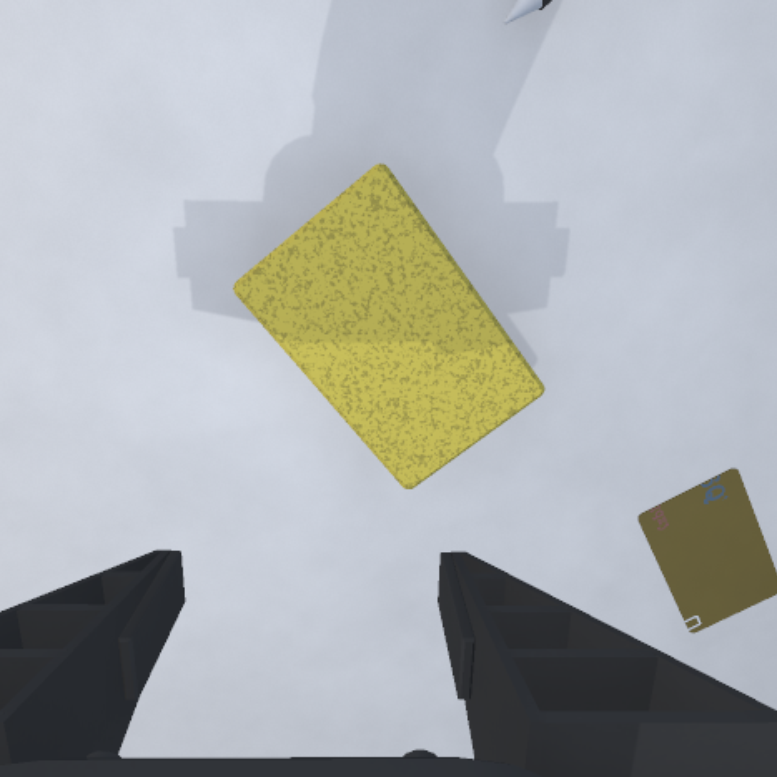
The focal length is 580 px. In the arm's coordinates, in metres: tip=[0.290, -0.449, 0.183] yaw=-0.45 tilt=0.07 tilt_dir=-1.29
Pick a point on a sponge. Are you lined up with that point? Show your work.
Sponge: pixel (390, 330)
Where the gripper would land: (322, 386)
Gap right in the picture ≈ 0.027 m
Gap up in the picture ≈ 0.031 m
Picture right, in the arm's axes = (cos(yaw), sin(yaw)) = (cos(-0.45), sin(-0.45)) = (0.900, -0.435)
Picture up, in the arm's axes = (-sin(yaw), cos(yaw)) = (0.435, 0.900)
Move = gap right * picture right + gap up * picture up = 0.027 * (0.900, -0.435) + 0.031 * (0.435, 0.900) = (0.038, 0.016) m
Target = tip + move = (0.290, -0.449) + (0.038, 0.016) = (0.328, -0.433) m
Length of the move = sqrt(0.038^2 + 0.016^2) = 0.041 m
Lined up (within 0.02 m)? 0.041 >= 0.02, so no
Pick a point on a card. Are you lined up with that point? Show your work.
Card: pixel (711, 551)
Where the gripper would land: (322, 386)
Gap right in the picture ≈ 0.201 m
Gap up in the picture ≈ -0.090 m
Picture right, in the arm's axes = (cos(yaw), sin(yaw)) = (cos(-0.45), sin(-0.45)) = (0.900, -0.435)
Picture up, in the arm's axes = (-sin(yaw), cos(yaw)) = (0.435, 0.900)
Move = gap right * picture right + gap up * picture up = 0.201 * (0.900, -0.435) + (-0.090) * (0.435, 0.900) = (0.142, -0.168) m
Target = tip + move = (0.290, -0.449) + (0.142, -0.168) = (0.432, -0.617) m
Length of the move = sqrt(0.142^2 + (-0.168)^2) = 0.220 m
Lined up (within 0.02 m)? 0.220 >= 0.02, so no
